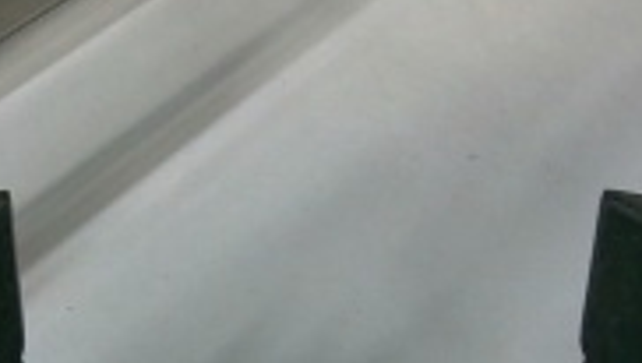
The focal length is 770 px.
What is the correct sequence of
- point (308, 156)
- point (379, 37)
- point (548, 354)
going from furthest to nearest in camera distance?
point (379, 37)
point (308, 156)
point (548, 354)

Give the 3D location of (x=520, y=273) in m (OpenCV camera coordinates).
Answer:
(0.038, 0.018, 0.154)

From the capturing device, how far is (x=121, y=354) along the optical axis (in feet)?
0.459

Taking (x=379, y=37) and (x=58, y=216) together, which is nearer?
(x=58, y=216)

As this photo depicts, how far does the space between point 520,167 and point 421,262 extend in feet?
0.106

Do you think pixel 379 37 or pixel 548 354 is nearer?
pixel 548 354

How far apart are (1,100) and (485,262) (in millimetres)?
112

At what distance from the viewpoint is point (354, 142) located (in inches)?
6.67

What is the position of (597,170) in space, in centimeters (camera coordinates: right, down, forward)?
(5.8, -0.2, 16.9)

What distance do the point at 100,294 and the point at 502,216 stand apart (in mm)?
82

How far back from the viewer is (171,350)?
0.141 m

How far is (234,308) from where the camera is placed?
0.146m

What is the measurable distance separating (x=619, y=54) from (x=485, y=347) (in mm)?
84

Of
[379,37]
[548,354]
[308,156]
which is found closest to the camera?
[548,354]

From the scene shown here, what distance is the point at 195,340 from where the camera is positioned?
0.467 feet

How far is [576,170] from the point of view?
0.168m

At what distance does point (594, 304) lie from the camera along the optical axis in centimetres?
9.5

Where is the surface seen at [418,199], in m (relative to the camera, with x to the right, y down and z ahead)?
(0.020, 0.004, 0.162)

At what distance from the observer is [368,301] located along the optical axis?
0.489ft

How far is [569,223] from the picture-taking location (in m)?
0.161

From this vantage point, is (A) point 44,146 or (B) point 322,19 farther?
(B) point 322,19

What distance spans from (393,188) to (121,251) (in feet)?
0.189

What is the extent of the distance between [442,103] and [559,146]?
26mm
